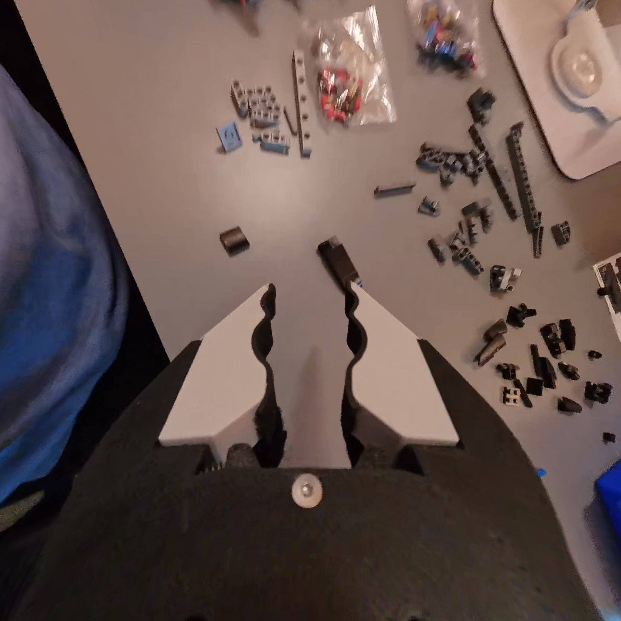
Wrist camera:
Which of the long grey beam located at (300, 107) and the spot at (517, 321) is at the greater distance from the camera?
The spot at (517, 321).
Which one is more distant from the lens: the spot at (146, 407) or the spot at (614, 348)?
The spot at (614, 348).
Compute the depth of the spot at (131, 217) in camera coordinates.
~182 mm.
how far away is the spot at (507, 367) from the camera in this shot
~245 mm.
